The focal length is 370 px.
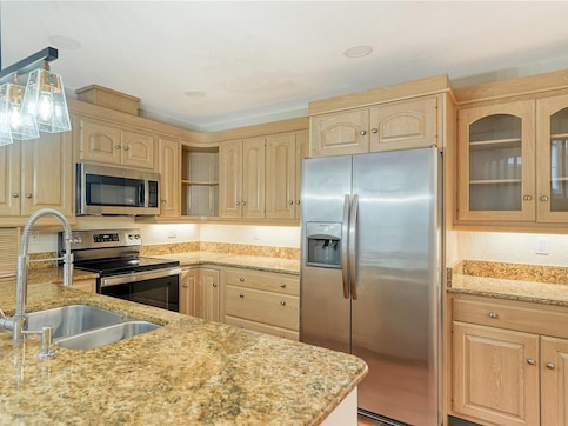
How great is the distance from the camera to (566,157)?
2.42 meters

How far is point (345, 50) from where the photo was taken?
2416mm

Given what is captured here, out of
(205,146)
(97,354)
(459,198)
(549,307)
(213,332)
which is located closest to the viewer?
(97,354)

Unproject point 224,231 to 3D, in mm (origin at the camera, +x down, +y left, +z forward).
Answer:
(215, 712, 4264)

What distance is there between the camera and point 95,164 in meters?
2.97

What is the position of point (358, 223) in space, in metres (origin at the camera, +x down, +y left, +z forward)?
(0.07, -0.50, 2.51)

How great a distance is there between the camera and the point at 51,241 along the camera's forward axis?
117 inches

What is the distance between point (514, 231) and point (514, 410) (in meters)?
1.10

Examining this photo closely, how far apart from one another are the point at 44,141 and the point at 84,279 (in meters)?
1.07

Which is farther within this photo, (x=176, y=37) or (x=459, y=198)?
(x=459, y=198)

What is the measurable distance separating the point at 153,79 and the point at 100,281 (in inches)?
64.5

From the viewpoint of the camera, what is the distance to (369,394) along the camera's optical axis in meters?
2.52

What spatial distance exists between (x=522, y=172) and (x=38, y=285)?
10.4 ft

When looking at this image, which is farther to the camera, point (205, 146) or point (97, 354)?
point (205, 146)

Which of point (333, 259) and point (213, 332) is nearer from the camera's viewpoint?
point (213, 332)

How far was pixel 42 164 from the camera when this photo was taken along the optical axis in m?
2.64

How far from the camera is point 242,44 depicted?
2305 millimetres

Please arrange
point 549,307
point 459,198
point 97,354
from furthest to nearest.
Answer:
1. point 459,198
2. point 549,307
3. point 97,354

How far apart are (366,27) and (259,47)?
0.67 m

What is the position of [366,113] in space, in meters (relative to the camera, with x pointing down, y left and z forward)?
(-0.71, -0.58, 2.65)

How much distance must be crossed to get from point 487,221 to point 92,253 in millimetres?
3174

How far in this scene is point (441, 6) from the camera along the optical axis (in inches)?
76.1

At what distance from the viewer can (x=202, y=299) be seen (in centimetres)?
356
